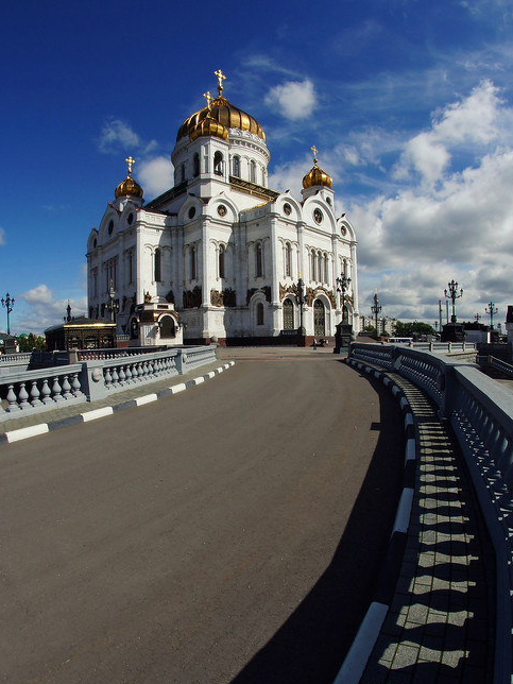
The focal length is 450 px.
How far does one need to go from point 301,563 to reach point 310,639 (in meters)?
0.74

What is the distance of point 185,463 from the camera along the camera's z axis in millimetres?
5424

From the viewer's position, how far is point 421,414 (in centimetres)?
727

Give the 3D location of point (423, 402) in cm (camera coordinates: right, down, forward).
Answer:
(311, 111, 845)

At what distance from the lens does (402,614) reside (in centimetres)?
244

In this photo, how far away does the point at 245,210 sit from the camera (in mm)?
43832

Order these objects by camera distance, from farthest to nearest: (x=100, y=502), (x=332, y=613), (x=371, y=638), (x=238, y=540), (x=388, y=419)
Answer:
(x=388, y=419) → (x=100, y=502) → (x=238, y=540) → (x=332, y=613) → (x=371, y=638)

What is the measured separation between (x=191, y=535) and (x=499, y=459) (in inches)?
97.7

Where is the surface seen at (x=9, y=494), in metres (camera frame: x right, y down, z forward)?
(-2.59, 1.59, 4.65)

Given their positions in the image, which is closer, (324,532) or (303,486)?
(324,532)

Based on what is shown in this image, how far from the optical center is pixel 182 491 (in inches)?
179

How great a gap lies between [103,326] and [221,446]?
77.5 ft

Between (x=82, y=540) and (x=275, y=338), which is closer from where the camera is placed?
(x=82, y=540)

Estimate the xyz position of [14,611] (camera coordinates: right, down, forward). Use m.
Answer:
(-1.50, 1.66, 2.76)

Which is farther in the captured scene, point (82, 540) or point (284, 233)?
point (284, 233)

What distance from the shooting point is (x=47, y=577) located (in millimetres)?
3109

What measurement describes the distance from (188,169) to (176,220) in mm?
7297

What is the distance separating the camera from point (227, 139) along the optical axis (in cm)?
4673

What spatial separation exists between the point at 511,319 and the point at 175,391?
43.0m

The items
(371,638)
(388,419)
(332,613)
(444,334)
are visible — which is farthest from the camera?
(444,334)

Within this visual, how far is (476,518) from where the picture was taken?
347 centimetres

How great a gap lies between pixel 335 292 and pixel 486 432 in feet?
141

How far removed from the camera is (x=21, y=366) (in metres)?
22.3
